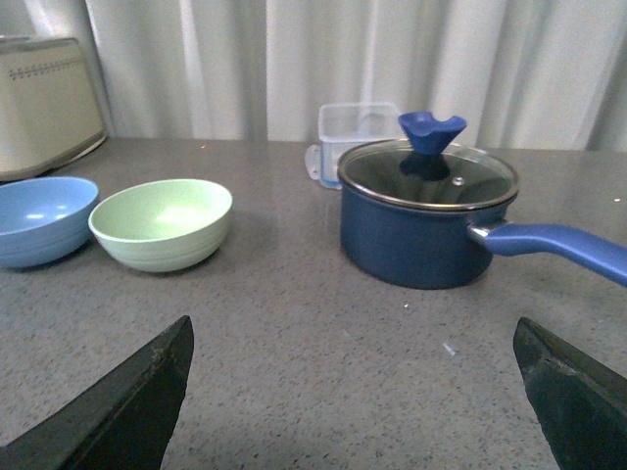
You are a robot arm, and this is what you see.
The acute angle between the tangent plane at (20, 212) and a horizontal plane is 35°.
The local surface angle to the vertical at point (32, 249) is 0°.
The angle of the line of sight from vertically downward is 57°.
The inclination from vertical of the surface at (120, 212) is 30°.
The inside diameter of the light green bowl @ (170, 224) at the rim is 11.8 cm.
